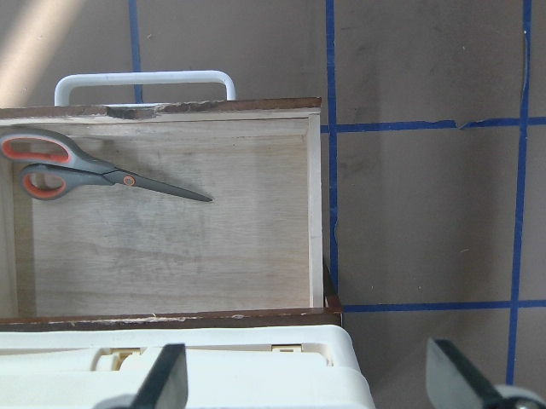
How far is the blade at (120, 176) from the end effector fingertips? 28.2 centimeters, roughly.
